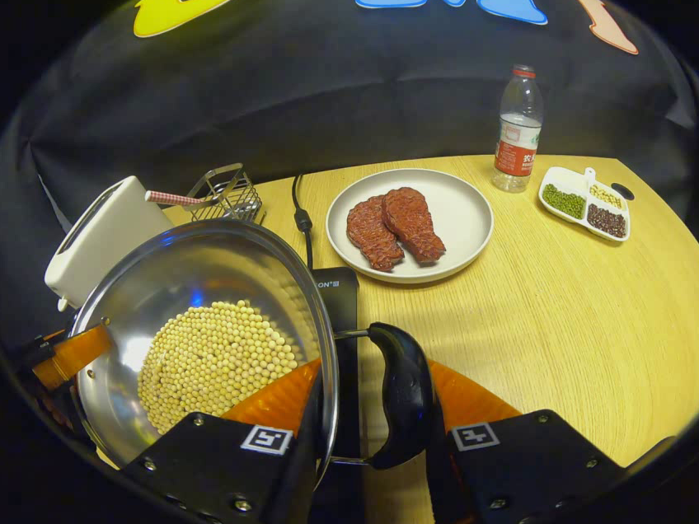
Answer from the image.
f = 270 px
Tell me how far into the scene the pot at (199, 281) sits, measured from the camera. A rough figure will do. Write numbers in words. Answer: twenty-two centimetres
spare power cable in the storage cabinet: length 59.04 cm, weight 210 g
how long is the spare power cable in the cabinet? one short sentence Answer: The spare power cable is 59.04 cm long.
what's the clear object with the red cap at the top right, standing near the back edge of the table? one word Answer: Bottle
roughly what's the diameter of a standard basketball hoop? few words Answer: About 18 inches (46 cm)
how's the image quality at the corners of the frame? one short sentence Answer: The corners are dark from heavy vignetting, with a wide fisheye-style view.
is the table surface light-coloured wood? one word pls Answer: Yes
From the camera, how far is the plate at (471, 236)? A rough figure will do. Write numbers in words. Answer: thirty centimetres
